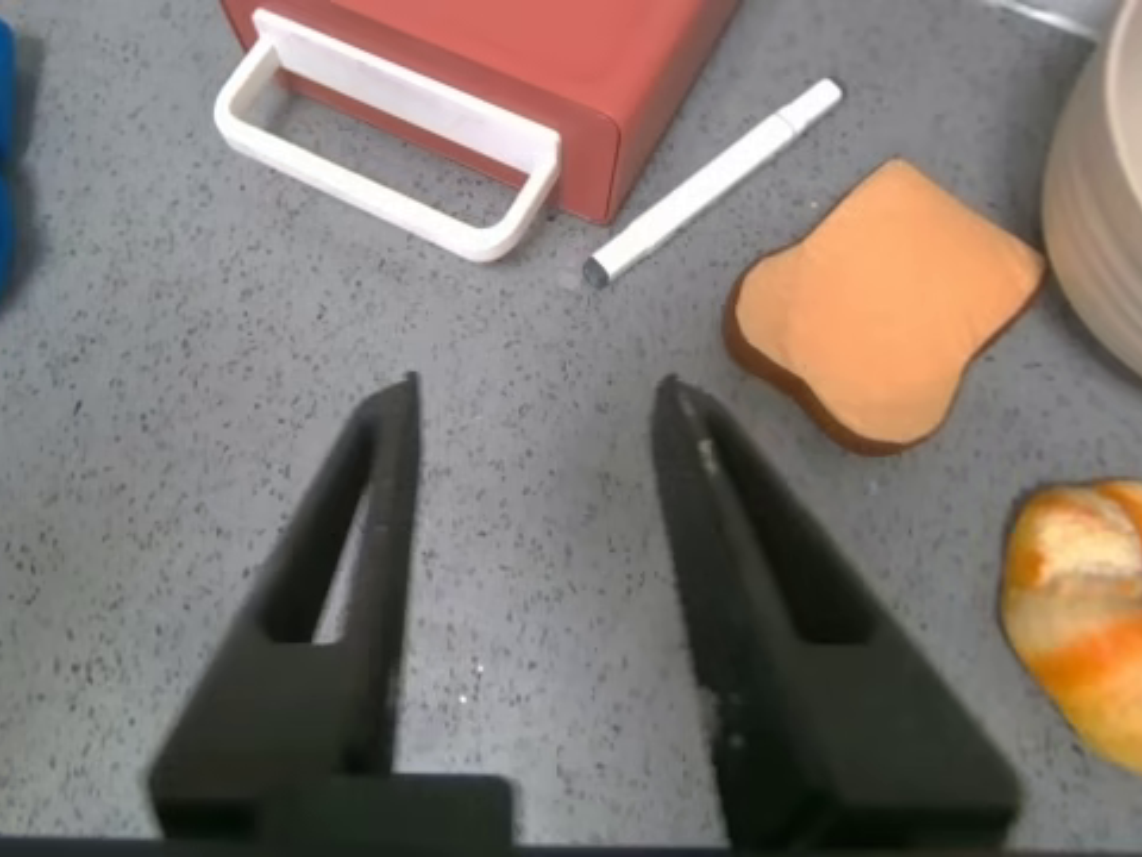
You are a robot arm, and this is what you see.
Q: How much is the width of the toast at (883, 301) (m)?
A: 0.083 m
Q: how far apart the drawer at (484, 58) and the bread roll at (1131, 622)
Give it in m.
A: 0.299 m
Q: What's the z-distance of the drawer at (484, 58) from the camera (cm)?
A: 28.9 cm
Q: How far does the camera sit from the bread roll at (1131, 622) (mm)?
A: 255 mm
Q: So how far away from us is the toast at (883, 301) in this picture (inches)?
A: 12.2 in
